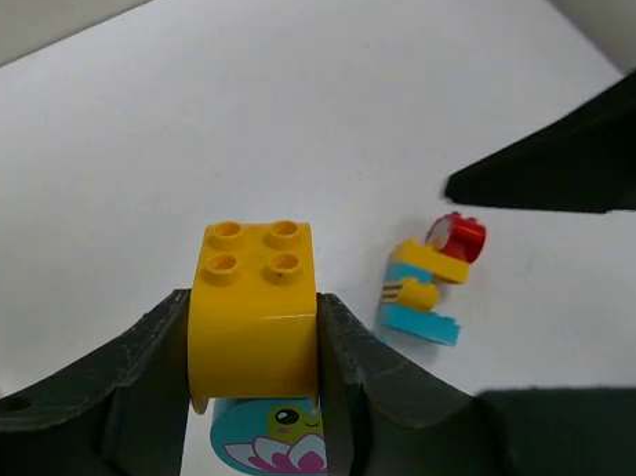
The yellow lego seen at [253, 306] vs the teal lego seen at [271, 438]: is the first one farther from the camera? no
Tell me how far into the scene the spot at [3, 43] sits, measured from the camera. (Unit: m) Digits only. 0.484
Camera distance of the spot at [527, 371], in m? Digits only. 0.521
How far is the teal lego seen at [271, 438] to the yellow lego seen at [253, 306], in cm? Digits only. 5.6
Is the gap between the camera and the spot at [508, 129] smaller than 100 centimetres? yes
